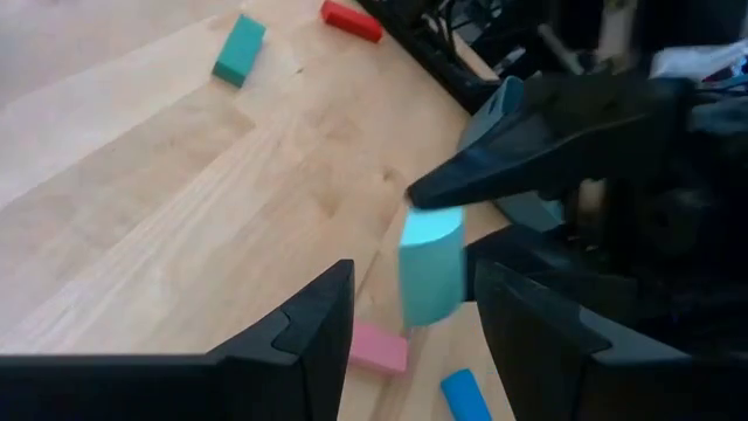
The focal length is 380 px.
From the camera's view, relative to the green block located at x=235, y=62, the red block located at x=348, y=23 is on the right.
The position of the light blue half-round block located at x=433, y=240, relative to the green block located at x=235, y=62 in the camera's left/right, up/down and forward/back directions, is 129 mm to the right, 129 mm down and 196 mm back.
Vertical direction in the photo, the light blue half-round block located at x=433, y=240 to the red block located at x=348, y=23: up.
